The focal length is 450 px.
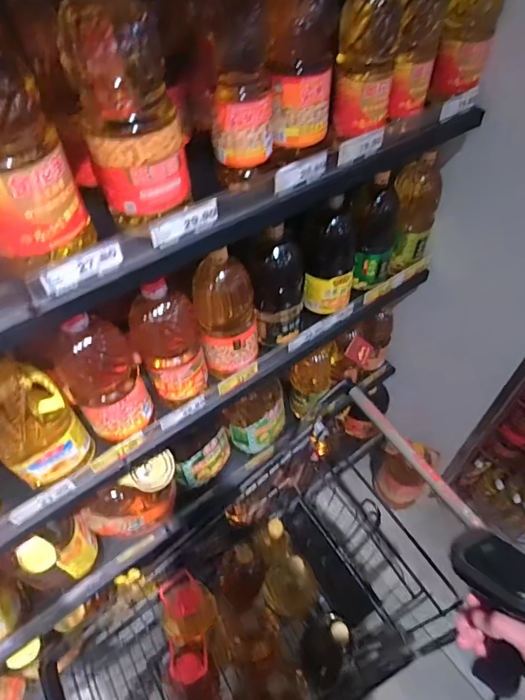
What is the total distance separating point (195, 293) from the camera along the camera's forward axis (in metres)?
0.754

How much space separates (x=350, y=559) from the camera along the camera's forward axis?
900mm

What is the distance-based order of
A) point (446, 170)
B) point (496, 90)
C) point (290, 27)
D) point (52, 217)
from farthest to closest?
point (446, 170)
point (496, 90)
point (290, 27)
point (52, 217)

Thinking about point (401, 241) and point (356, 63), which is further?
point (401, 241)

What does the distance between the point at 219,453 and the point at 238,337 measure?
406 millimetres

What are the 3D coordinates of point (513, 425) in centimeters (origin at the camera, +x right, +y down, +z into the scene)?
(63.1, 18.8, 111.9)

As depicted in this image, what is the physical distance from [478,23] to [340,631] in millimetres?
1014

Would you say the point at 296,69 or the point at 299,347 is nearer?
the point at 296,69

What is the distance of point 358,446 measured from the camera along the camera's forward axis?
1.501 metres

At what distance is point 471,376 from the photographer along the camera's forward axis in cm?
115.1

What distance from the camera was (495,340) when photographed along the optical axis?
1033 mm

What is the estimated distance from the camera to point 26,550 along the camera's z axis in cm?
81.1

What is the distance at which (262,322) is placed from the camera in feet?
2.776

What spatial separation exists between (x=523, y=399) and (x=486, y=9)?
790 mm

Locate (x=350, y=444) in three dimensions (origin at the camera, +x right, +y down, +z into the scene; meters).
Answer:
(0.297, 0.316, 1.509)

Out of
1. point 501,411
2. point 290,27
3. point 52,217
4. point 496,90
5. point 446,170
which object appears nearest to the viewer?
point 52,217

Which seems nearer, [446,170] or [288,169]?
[288,169]

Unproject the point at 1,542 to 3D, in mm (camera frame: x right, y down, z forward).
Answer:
(-390, 287, 684)

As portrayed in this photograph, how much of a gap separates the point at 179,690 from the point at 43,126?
0.895m

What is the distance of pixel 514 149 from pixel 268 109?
510mm

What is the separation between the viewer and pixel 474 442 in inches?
49.87

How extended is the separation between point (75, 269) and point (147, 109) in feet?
0.621

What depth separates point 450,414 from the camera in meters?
1.274
